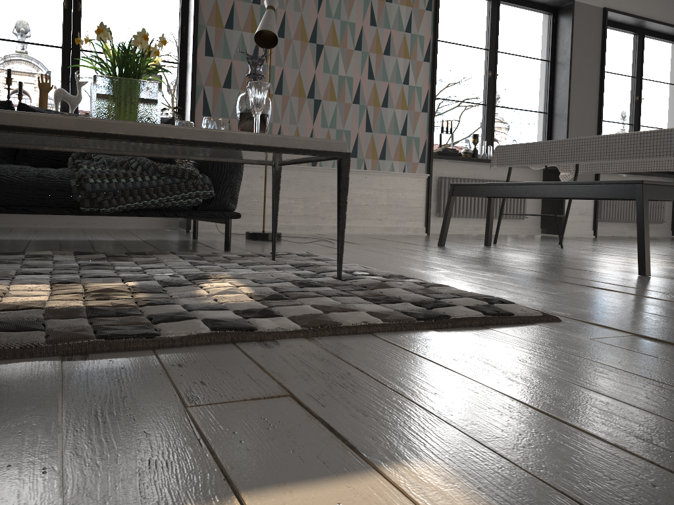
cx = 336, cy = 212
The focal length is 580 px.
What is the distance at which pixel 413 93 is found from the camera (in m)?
5.59

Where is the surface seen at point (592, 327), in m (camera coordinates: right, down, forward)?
(0.65, 0.29, 1.49)

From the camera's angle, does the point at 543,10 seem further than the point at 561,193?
Yes

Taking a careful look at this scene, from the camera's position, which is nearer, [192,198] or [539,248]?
[192,198]

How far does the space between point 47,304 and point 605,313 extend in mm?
1504

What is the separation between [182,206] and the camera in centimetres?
302

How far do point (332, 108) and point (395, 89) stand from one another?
70 centimetres

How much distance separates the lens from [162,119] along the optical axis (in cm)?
362

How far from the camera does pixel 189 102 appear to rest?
470cm

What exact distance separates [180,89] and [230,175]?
200cm

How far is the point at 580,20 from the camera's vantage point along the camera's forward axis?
6496mm

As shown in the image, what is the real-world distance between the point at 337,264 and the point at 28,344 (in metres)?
1.13

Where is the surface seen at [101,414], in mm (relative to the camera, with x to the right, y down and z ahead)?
(-313, 268, 773)

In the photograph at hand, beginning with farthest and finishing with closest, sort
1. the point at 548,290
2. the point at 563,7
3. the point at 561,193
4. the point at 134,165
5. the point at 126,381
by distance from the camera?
the point at 563,7, the point at 561,193, the point at 134,165, the point at 548,290, the point at 126,381

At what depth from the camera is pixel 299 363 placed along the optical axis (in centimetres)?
105

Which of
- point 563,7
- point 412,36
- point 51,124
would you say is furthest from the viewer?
point 563,7

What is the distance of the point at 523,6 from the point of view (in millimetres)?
6398

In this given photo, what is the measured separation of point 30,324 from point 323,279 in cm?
102

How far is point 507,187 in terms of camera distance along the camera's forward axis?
3.65 meters

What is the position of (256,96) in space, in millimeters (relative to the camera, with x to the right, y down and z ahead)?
(-304, -437, 2198)

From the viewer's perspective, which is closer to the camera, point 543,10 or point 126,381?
point 126,381

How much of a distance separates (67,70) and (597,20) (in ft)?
18.3

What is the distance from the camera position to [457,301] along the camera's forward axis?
1.63 m
